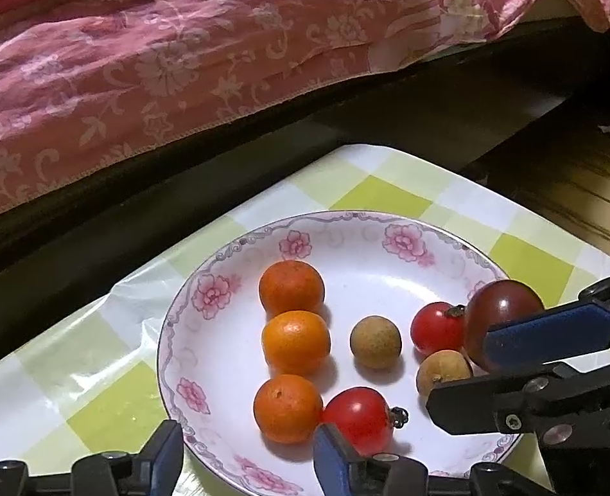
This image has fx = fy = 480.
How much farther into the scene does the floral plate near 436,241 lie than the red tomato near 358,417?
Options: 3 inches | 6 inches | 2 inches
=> 3 inches
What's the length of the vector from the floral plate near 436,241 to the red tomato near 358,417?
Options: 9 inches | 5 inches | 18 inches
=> 5 inches
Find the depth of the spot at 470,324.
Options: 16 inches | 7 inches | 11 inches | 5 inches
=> 7 inches
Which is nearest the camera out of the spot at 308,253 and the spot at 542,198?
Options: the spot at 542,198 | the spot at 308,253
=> the spot at 308,253
